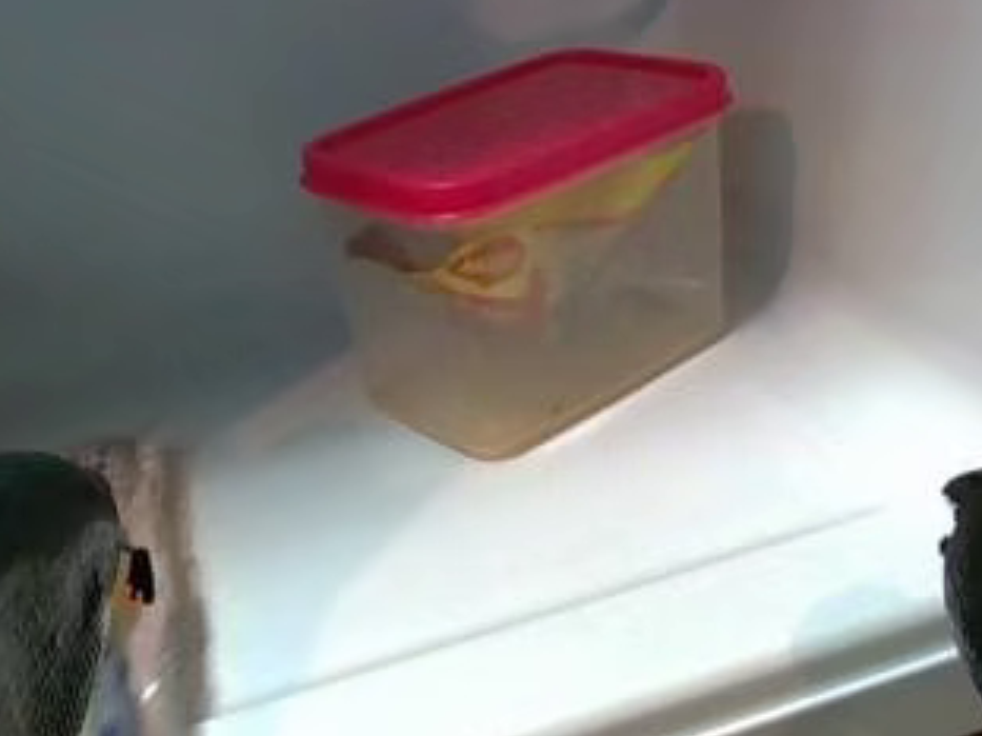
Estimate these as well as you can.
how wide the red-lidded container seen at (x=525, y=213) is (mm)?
99
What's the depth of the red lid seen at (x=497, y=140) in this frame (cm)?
30.2
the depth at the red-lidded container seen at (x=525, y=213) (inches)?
11.7
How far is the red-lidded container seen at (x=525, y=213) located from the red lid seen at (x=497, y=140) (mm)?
19
